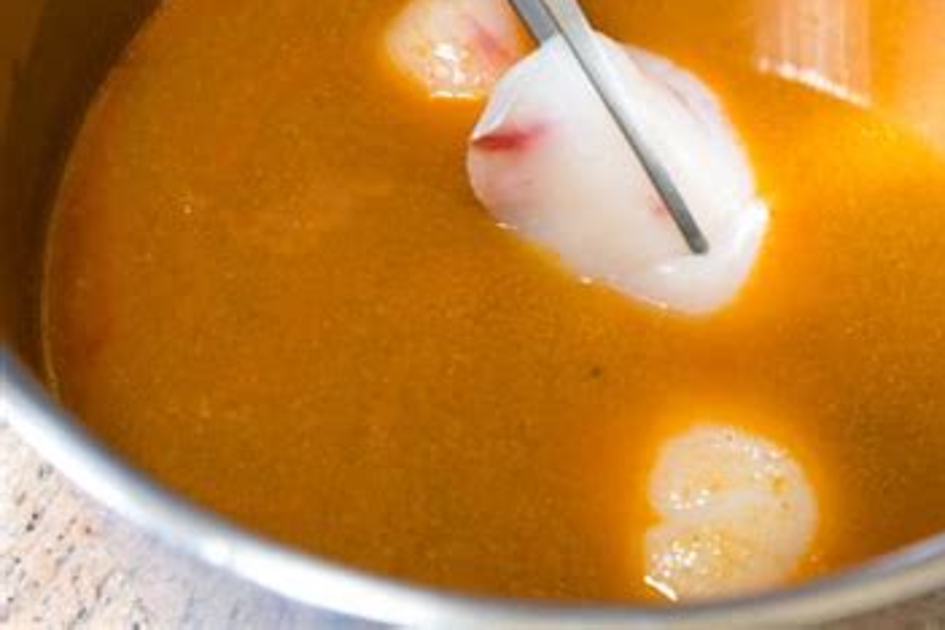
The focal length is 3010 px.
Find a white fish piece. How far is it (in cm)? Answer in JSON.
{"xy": [609, 187], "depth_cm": 61.4}
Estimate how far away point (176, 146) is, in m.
0.628
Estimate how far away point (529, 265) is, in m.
0.608
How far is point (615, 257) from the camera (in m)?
0.608
